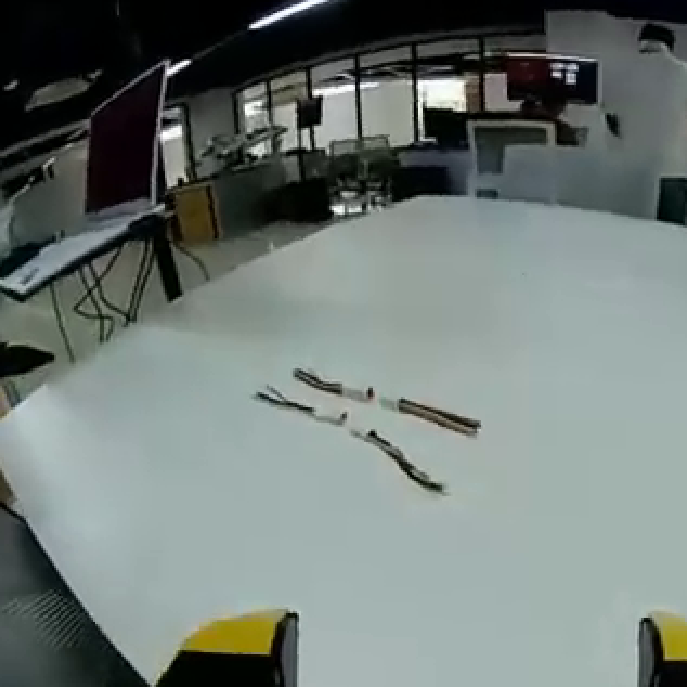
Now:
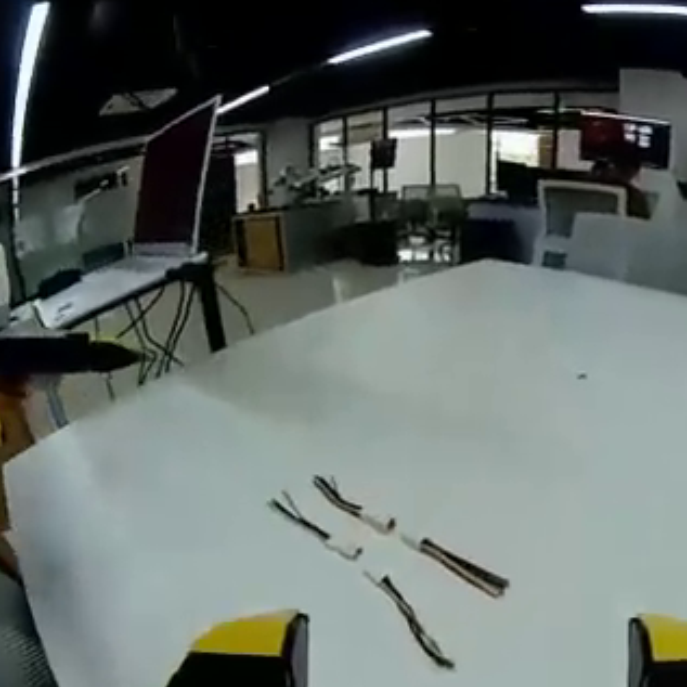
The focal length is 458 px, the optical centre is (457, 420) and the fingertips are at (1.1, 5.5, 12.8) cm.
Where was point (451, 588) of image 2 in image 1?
[430, 432]
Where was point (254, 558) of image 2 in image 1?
[247, 445]
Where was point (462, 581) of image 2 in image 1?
[439, 427]
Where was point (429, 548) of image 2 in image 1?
[407, 406]
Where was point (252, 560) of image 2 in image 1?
[245, 447]
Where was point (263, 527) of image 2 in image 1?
[250, 415]
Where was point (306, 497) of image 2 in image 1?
[289, 385]
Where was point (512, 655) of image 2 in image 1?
[499, 489]
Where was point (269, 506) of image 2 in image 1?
[254, 397]
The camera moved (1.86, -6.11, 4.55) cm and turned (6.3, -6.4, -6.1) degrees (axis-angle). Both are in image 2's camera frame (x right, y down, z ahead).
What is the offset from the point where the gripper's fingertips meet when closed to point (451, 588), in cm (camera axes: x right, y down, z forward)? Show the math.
Match in image 1: (430, 432)
Lens distortion: too large to triangulate
Estimated depth ≈ 27.6 cm
Right of the camera ≈ -0.3 cm
Down from the camera ≈ 10.6 cm
Offset = (right, down, depth) − fingertips = (-0.3, 10.6, 27.6) − (1.1, 5.5, 12.8) = (-1.4, 5.1, 14.8) cm
Between the fingers? no
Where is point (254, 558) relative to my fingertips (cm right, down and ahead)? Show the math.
Match in image 1: (247, 445)
Lens distortion: too large to triangulate
Estimated depth ≈ 29.2 cm
Right of the camera ≈ -14.4 cm
Down from the camera ≈ 9.8 cm
Offset = (right, down, depth) − fingertips = (-14.4, 9.8, 29.2) − (1.1, 5.5, 12.8) = (-15.5, 4.3, 16.4) cm
Between the fingers? no
